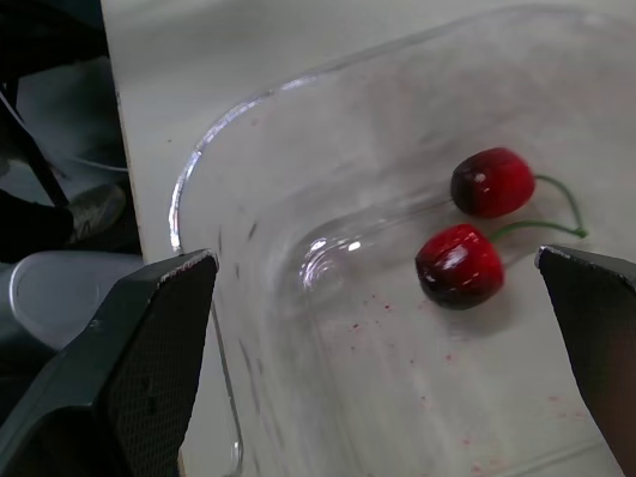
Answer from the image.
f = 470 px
- Check whether the distance from the camera to point column 491, row 349 is below 100 mm. Reply YES or NO.
- NO
- Check whether the distance from the camera to point column 114, row 50 is below 120 mm. Reply YES or NO.
- NO
- Check whether the distance from the camera to point column 473, row 145 is below 500 mm. Reply YES or NO.
- YES
- Check whether the distance from the camera to point column 357, row 121 is below 300 mm. Reply YES or NO.
- YES
- Check whether the distance from the camera to point column 525, row 434 is below 300 mm. Reply YES or NO.
- YES
- Check whether the distance from the camera to point column 296, row 339 is below 400 mm. Reply YES or NO.
- YES
